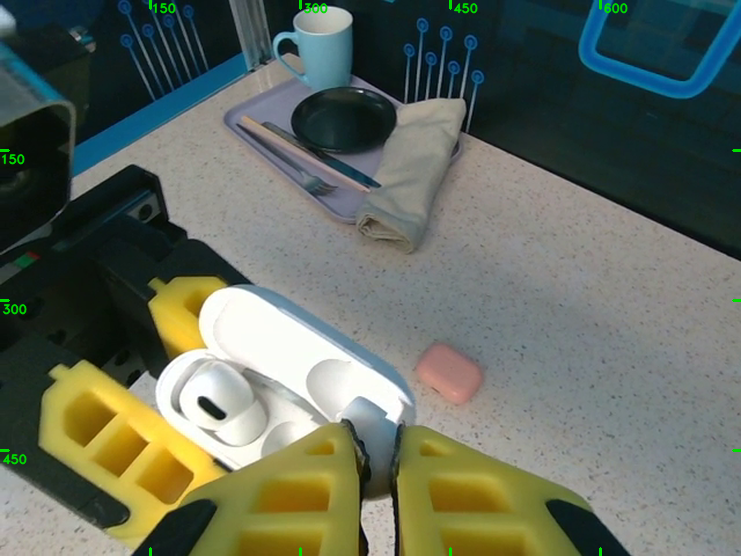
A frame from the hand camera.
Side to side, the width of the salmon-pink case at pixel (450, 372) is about 6cm.
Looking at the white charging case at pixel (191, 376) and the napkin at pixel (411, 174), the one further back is the napkin.
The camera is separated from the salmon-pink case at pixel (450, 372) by 42cm.
